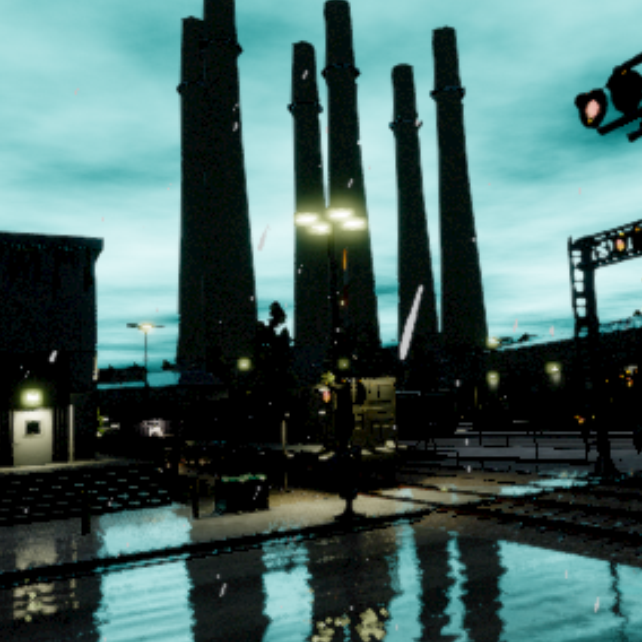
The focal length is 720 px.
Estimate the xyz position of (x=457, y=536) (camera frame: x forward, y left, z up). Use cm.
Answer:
(1739, -347, -535)

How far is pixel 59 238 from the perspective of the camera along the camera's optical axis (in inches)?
2005

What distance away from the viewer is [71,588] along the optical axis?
15.7 m

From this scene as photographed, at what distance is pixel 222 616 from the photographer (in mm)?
12377

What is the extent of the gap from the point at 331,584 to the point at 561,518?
723 cm

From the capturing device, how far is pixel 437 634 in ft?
33.3

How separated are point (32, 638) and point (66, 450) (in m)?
23.7

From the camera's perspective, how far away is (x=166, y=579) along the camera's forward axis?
1571 centimetres

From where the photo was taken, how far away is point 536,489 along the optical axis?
23.0 m

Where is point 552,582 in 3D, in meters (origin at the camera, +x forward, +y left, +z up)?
(12.27, -4.16, -4.66)

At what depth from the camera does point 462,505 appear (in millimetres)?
21134

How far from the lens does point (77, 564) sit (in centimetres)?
1722

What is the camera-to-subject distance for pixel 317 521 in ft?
66.5

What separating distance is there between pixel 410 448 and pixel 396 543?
34542 mm

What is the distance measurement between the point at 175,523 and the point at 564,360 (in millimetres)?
46483

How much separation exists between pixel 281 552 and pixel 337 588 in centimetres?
432

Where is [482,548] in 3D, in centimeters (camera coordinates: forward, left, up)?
(1576, -371, -513)
